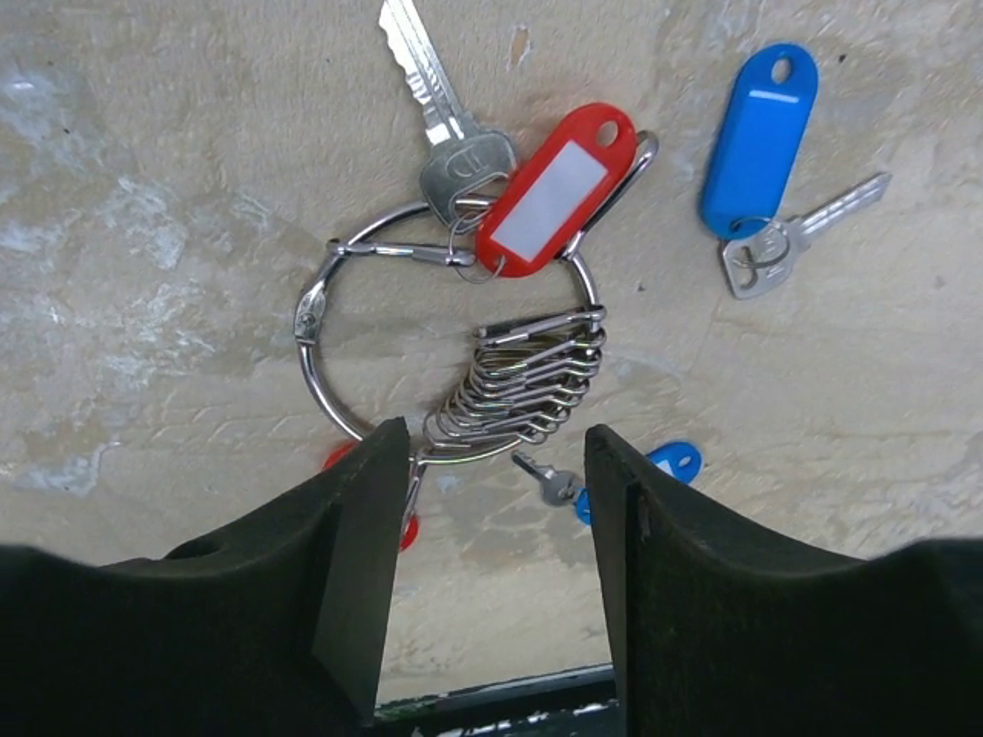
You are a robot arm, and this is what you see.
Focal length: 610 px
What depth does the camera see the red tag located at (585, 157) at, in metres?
0.141
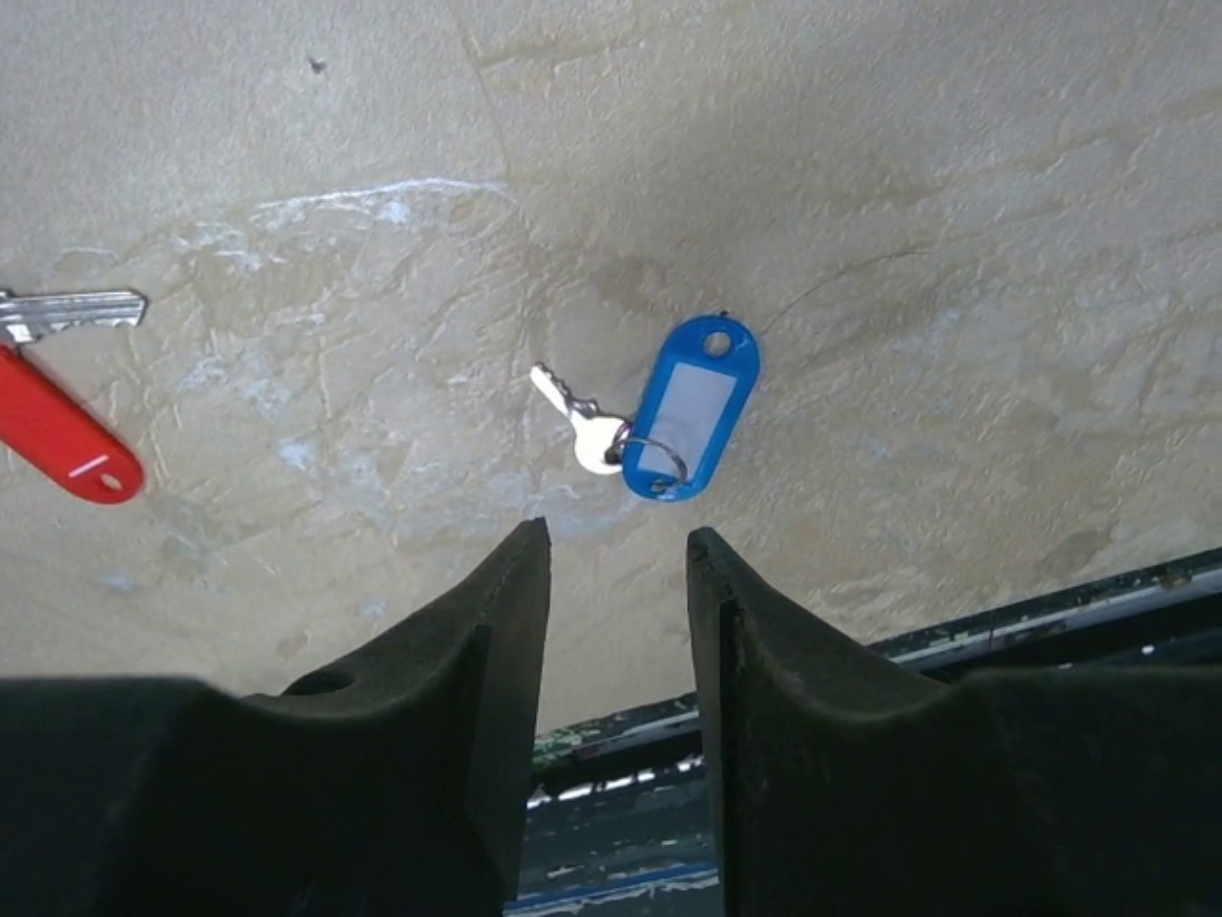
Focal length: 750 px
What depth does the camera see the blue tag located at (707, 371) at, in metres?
0.163
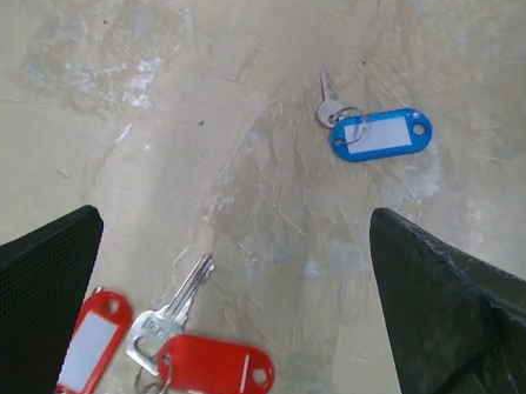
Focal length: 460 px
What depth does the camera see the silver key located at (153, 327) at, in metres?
0.197
